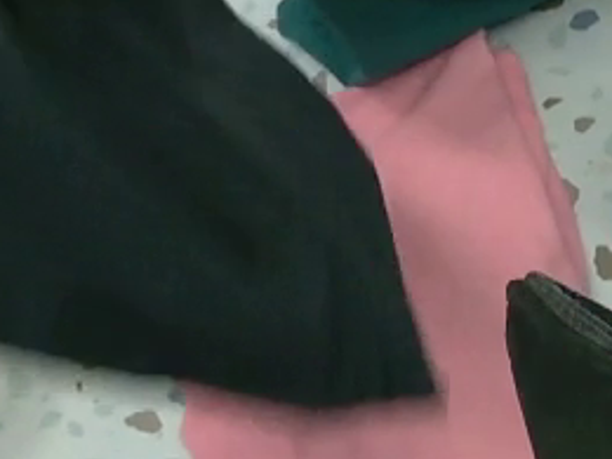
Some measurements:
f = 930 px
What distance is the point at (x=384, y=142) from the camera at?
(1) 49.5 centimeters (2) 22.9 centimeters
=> 1
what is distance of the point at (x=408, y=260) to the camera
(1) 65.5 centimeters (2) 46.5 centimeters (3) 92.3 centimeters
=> 2
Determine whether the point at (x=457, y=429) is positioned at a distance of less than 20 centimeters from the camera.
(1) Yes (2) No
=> 2
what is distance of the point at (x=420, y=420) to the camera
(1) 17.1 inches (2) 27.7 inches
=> 1
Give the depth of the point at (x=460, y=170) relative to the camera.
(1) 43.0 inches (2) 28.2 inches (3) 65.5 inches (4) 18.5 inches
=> 4
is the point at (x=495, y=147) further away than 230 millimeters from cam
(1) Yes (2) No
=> 1
